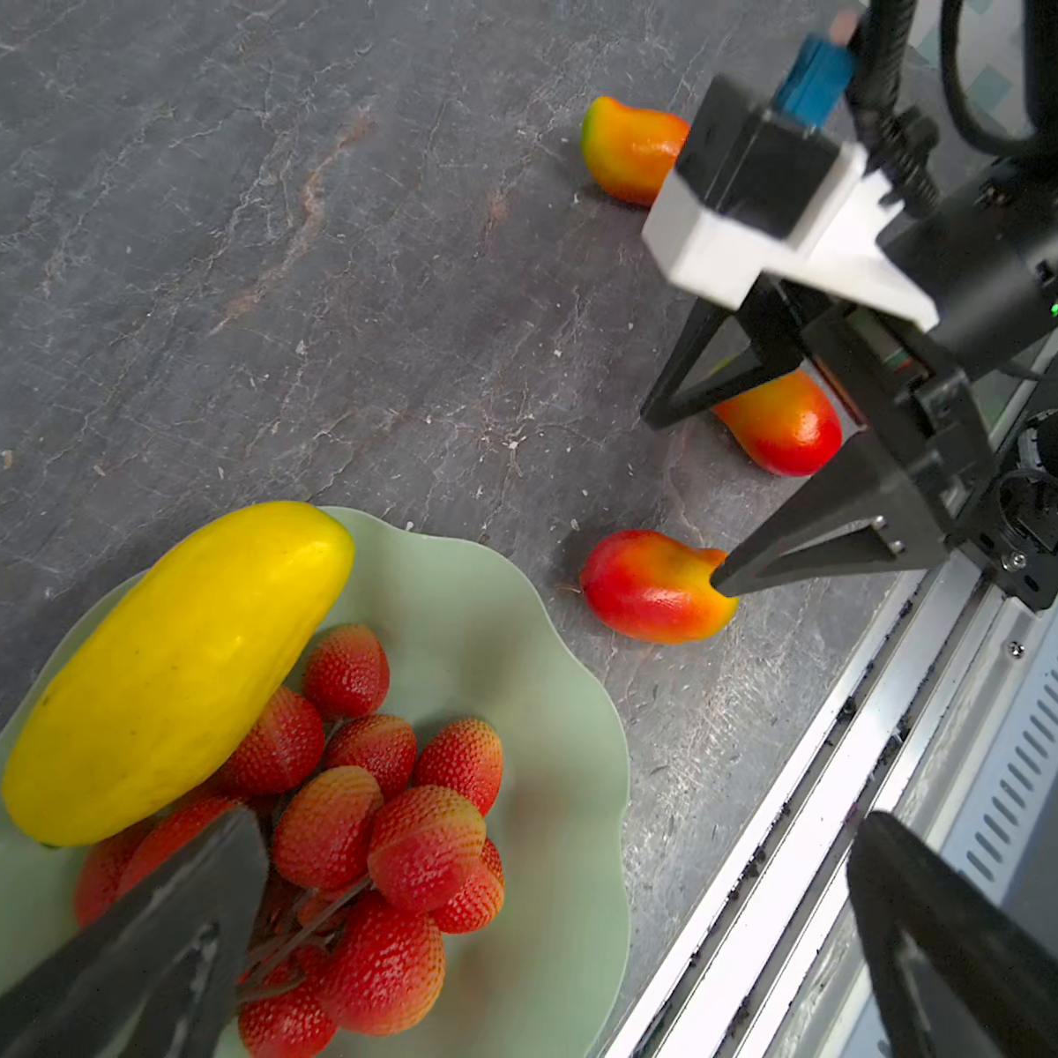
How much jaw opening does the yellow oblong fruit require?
5.3 cm
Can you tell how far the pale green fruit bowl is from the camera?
24.5 cm
